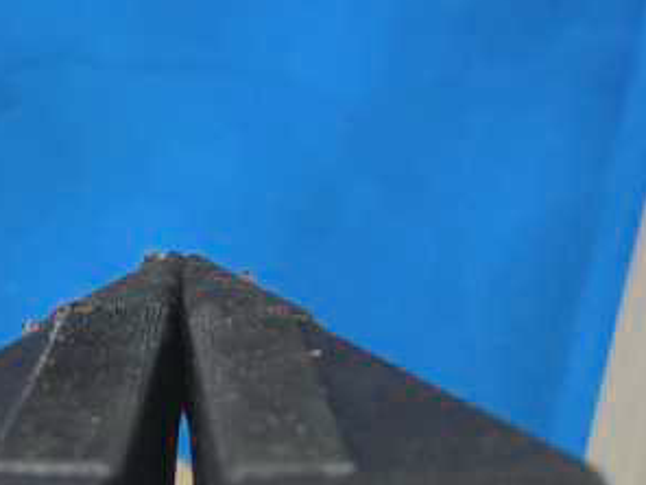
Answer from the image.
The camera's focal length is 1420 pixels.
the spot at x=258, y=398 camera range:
11 cm.
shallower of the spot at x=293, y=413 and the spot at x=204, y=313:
The spot at x=293, y=413.
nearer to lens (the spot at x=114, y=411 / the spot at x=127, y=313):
The spot at x=114, y=411.
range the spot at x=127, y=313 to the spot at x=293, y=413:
3 cm.
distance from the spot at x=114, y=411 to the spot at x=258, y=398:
1 cm.
